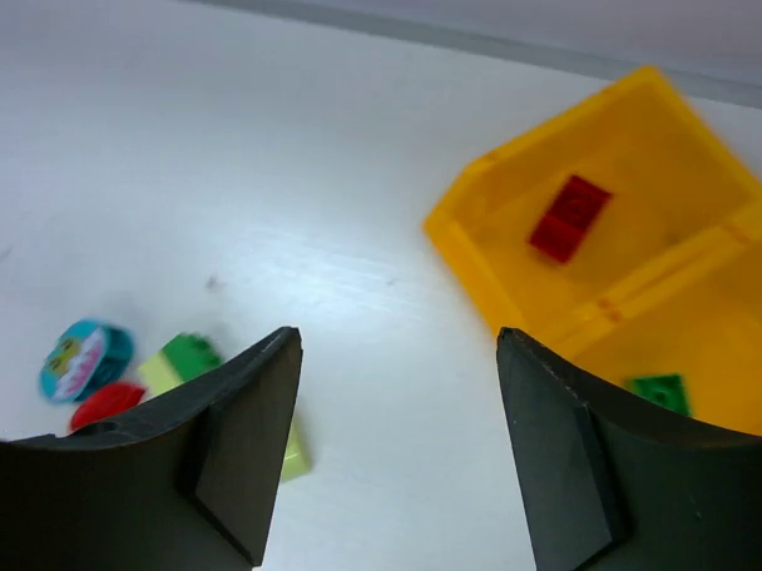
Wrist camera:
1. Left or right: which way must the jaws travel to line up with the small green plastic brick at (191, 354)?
left
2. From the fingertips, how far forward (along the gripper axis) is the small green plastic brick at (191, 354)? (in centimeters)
9.5
